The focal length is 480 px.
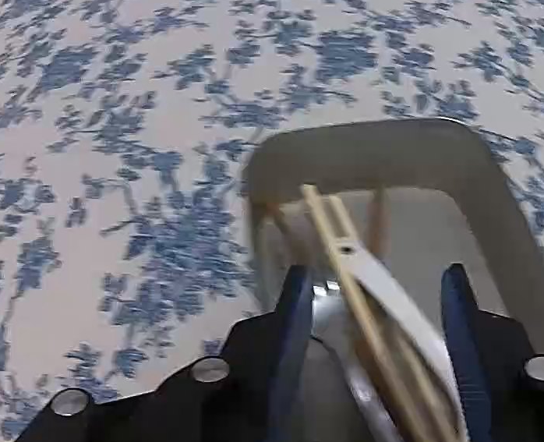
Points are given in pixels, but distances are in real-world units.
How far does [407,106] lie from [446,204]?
88mm

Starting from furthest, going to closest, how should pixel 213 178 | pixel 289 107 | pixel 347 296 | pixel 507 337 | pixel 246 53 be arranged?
pixel 246 53, pixel 289 107, pixel 213 178, pixel 347 296, pixel 507 337

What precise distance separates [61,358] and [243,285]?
0.341 feet

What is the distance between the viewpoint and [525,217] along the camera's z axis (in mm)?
192

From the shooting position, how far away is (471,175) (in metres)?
0.24

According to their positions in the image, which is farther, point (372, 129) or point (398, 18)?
point (398, 18)

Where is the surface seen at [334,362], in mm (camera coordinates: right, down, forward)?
(27, 66, 214)

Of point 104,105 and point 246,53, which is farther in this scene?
point 246,53

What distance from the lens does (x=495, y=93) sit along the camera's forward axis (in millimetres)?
317

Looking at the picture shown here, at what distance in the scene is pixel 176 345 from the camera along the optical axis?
0.23m

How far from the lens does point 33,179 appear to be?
0.949ft

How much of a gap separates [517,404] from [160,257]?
210mm

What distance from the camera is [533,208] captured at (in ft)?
0.84

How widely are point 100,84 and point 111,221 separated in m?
0.13

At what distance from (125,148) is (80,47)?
14.0 centimetres

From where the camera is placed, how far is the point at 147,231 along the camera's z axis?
0.867 feet

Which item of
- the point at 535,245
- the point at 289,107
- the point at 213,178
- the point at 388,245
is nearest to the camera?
the point at 535,245

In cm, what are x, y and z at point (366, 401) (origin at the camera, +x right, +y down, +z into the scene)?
(3.9, 8.1, 20.1)

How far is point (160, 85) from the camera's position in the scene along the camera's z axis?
1.103 ft

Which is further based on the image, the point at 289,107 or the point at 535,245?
the point at 289,107

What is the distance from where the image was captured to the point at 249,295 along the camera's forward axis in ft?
0.78

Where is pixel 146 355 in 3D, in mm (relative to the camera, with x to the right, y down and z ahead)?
(-63, 65, 222)

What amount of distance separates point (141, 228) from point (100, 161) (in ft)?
0.20
